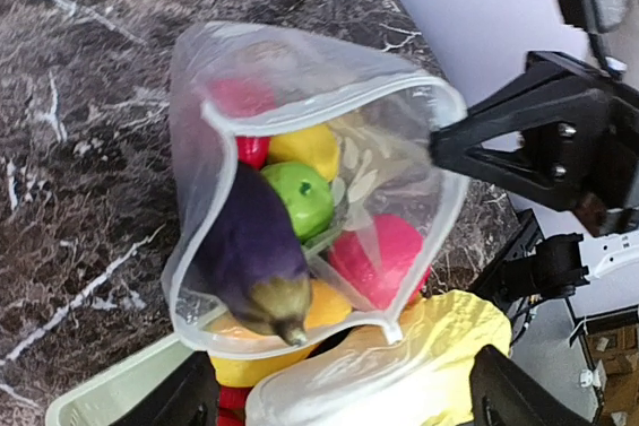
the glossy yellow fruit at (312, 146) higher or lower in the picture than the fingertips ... higher
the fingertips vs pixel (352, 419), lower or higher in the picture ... higher
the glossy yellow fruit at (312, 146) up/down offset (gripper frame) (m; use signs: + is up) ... -0.043
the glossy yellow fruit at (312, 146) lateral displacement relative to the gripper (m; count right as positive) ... -0.026
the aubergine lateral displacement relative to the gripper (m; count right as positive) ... -0.048
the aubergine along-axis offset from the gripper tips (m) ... 0.095
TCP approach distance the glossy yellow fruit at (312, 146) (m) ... 0.274
